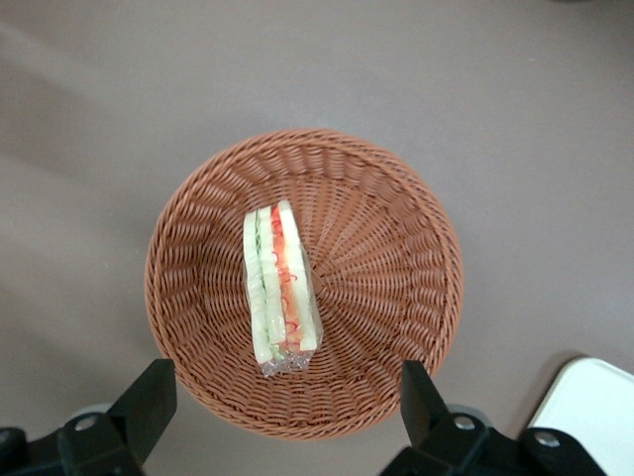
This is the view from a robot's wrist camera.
How far apart are the jaw tips and the basket at pixel (397, 289), in inches?
Answer:
9.9 in.
